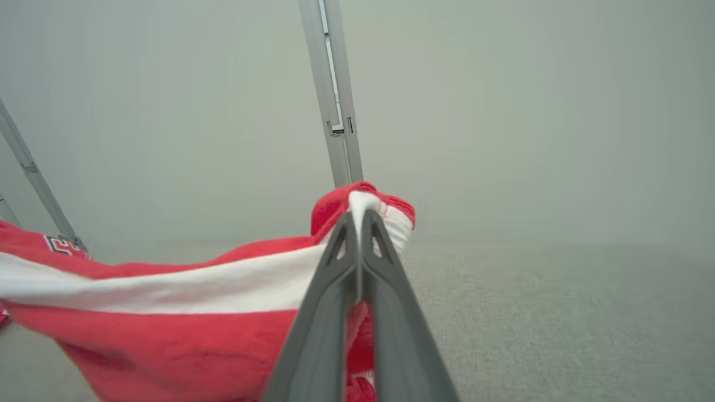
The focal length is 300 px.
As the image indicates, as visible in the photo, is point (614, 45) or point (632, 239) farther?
point (632, 239)

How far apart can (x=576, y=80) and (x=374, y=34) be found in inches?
15.24

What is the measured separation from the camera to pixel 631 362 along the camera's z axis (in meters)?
0.23

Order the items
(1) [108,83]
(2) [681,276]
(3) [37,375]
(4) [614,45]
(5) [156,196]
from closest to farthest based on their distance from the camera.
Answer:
(3) [37,375] → (2) [681,276] → (4) [614,45] → (1) [108,83] → (5) [156,196]

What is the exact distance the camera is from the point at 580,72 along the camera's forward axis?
542mm

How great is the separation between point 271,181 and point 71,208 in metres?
0.75

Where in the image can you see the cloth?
[162, 318]

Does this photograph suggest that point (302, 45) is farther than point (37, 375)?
Yes

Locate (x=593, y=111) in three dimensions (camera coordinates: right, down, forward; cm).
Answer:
(44.7, -16.9, 56.4)

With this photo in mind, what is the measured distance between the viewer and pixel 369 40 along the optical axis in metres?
0.59

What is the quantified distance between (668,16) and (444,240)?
0.58 metres

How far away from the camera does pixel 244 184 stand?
765 mm

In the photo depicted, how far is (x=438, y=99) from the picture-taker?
1.999 ft

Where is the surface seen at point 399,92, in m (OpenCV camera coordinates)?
(0.087, -0.225, 0.619)

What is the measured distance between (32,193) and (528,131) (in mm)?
1413

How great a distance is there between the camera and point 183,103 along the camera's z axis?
0.70m

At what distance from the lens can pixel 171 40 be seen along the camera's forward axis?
64.0cm

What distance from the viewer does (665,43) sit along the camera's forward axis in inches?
19.56
